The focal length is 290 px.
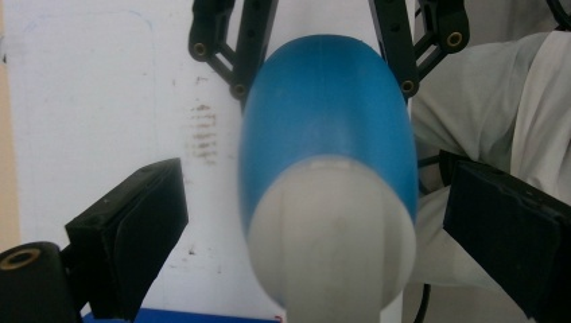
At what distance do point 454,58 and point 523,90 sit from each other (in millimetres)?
101

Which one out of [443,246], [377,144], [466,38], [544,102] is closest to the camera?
[377,144]

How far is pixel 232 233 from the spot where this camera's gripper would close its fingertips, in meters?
0.268

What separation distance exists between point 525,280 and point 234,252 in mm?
321

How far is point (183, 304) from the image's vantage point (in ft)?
1.227

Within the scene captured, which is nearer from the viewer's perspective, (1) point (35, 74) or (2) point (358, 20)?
(2) point (358, 20)

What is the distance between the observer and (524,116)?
1.316ft

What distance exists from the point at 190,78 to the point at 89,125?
0.148 metres

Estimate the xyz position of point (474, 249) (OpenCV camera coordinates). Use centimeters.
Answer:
(6.1, 2.8, 9.4)

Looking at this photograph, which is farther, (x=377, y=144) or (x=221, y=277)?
(x=221, y=277)

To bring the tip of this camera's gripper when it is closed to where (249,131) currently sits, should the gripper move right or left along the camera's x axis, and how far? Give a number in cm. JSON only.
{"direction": "left", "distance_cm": 1.8}

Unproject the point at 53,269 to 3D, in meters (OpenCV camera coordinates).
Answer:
(-0.051, 0.024, 0.063)

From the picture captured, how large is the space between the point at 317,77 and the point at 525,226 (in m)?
0.065

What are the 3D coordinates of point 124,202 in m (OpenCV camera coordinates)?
(-0.044, 0.011, 0.079)

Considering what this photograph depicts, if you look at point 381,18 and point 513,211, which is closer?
point 513,211

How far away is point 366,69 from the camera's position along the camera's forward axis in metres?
0.068

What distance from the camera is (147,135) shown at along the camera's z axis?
0.361 m

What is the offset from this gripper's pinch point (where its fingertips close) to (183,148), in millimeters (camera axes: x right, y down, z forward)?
(-134, -24, 243)

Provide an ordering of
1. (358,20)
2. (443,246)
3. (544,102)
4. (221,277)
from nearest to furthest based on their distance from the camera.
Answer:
(358,20)
(221,277)
(544,102)
(443,246)

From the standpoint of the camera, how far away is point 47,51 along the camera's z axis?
0.368 meters

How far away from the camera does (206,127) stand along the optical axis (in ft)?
1.151

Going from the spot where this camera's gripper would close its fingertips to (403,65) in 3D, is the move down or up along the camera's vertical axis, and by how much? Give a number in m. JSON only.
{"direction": "up", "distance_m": 0.040}

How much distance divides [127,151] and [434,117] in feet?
1.463

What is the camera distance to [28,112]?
0.378 meters

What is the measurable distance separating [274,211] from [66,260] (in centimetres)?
5.7

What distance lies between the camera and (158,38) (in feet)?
1.146

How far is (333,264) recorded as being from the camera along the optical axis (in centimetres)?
4.2
